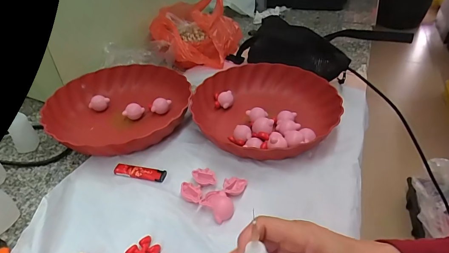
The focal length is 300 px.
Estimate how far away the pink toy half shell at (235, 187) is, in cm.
40.3
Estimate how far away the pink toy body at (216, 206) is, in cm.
37.7
